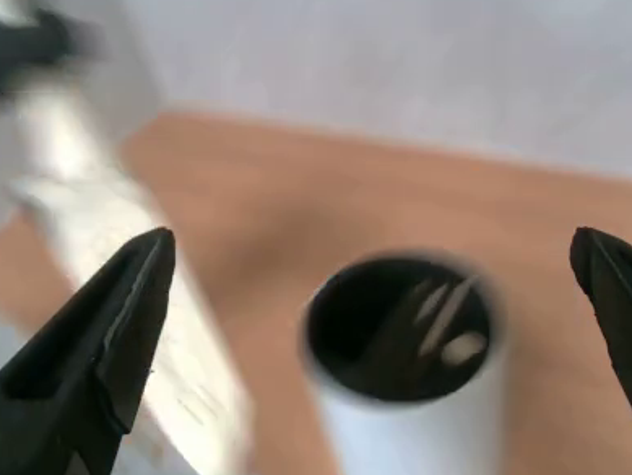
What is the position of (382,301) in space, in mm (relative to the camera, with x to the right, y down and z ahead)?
(50, 48, 394)

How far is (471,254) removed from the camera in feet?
2.181

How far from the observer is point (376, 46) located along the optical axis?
827 millimetres

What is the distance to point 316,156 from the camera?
953 millimetres

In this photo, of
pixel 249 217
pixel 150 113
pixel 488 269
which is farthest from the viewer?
pixel 150 113

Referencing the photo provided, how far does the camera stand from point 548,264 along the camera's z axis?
2.053ft

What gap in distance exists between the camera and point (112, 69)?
1090mm

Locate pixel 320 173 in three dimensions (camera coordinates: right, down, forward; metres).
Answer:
(0.009, -0.110, 0.911)

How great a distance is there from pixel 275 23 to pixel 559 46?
46.9 centimetres

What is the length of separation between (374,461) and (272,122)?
2.754 ft

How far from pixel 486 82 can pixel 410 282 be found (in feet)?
1.550

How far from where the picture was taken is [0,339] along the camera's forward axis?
1.037m

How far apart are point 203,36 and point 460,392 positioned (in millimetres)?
914

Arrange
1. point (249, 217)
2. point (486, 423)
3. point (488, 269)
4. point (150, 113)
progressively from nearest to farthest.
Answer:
point (486, 423) → point (488, 269) → point (249, 217) → point (150, 113)

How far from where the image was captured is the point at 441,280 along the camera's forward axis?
0.395 metres

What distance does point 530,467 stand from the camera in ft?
1.478

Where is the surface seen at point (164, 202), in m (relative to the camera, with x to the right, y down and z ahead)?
(-0.257, -0.060, 0.918)

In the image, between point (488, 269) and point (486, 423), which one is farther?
point (488, 269)

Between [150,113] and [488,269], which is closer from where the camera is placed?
[488,269]

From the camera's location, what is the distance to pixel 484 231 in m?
0.699

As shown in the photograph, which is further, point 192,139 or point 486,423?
point 192,139

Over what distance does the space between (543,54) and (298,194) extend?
0.414 meters

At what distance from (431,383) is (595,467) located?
0.220 meters
